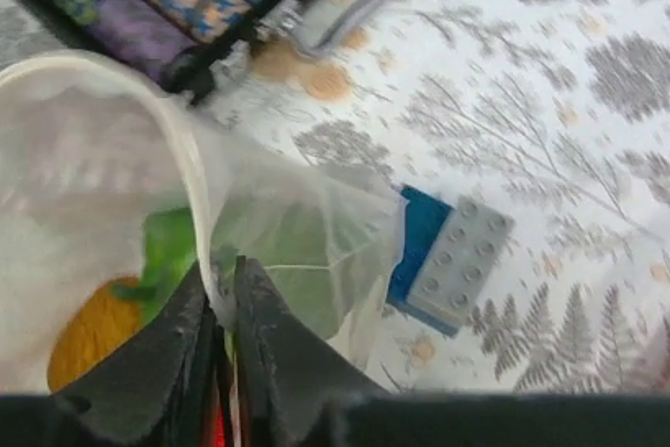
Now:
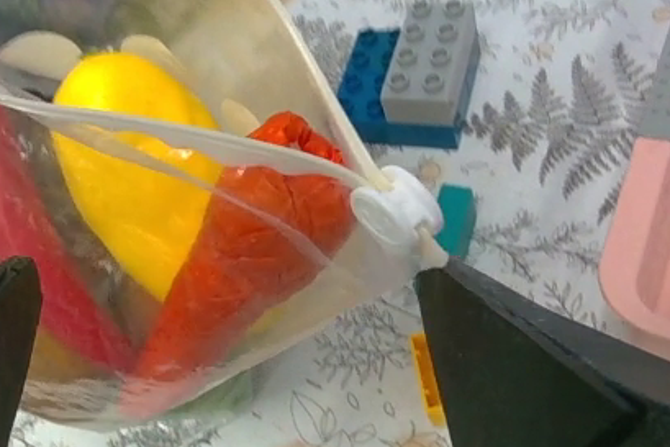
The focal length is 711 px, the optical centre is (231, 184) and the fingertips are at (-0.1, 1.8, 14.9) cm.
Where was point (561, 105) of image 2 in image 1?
[550, 330]
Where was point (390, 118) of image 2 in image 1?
[410, 302]
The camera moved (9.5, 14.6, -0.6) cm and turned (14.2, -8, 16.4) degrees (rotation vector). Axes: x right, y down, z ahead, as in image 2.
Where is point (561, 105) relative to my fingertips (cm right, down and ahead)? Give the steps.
Match in image 1: (550, 330)
Lens distortion: small
With the camera's turn undone = (550, 330) rotated by (-14.2, 8, -16.4) degrees = (768, 415)
Shift in y = 415 - 105 = 310 px
Pixels from centre = 415 - 184 = 231 px
Depth = (focal length * move down - pixels from centre * move ahead) / shift = (711 * 14.6 - 231 * (-0.6)) / 310 = (10380.6 - (-138.6)) / 310 = 10519.2 / 310 = 33.9 cm
Right of the camera ~ 15.9 cm
Down from the camera ~ -3.8 cm
Offset = (right, down, depth) - fingertips = (15.9, -3.8, 33.9) - (-0.1, 1.8, 14.9) = (16.0, -5.6, 19.0) cm
Between the fingers? no
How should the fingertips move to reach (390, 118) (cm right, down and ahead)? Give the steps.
Match in image 1: (410, 302)
Lens distortion: small
With the camera's turn undone = (410, 302) rotated by (-14.2, 8, -16.4) degrees = (593, 424)
Shift in y = 424 - 118 = 306 px
Pixels from centre = 424 - 184 = 240 px
Depth = (focal length * move down - pixels from centre * move ahead) / shift = (711 * 14.6 - 240 * (-0.6)) / 306 = (10380.6 - (-144)) / 306 = 10524.6 / 306 = 34.4 cm
Right of the camera = (x - centre x) * depth / focal length = (390 - 231) * 34.4 / 711 = 7.7 cm
Down from the camera = (y - centre y) * depth / focal length = (118 - 184) * 34.4 / 711 = -3.2 cm
Offset = (right, down, depth) - fingertips = (7.7, -3.2, 34.4) - (-0.1, 1.8, 14.9) = (7.8, -5.0, 19.5) cm
Between the fingers? no
